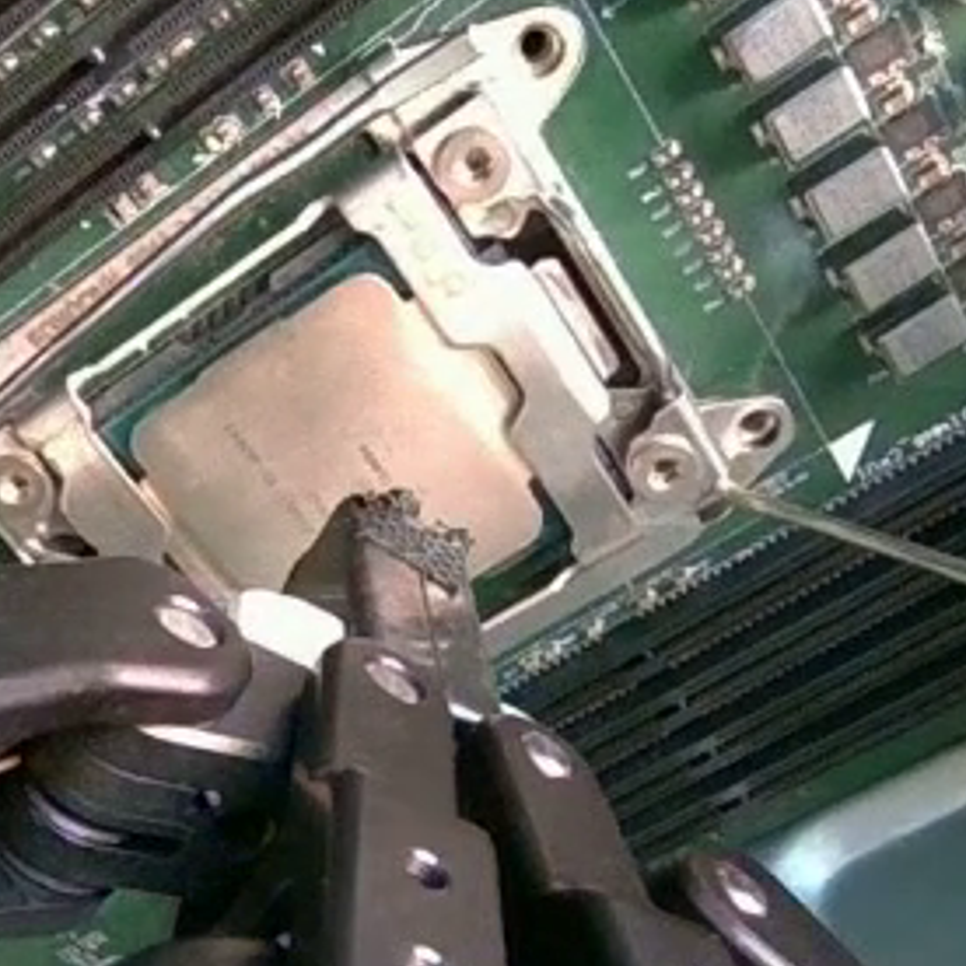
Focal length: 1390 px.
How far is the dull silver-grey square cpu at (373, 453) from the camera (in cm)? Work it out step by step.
Physical span ≈ 4.5 cm
Endpoints: (207, 558), (507, 371)
Span in the image = √((507 - 207)² + (558 - 371)²) = 354 px
Depth = focal length · physical span / span in the image = 1390 · 4.5 / 354 = 17.7 cm
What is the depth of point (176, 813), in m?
0.112
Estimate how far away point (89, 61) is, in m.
0.154
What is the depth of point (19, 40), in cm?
15.3
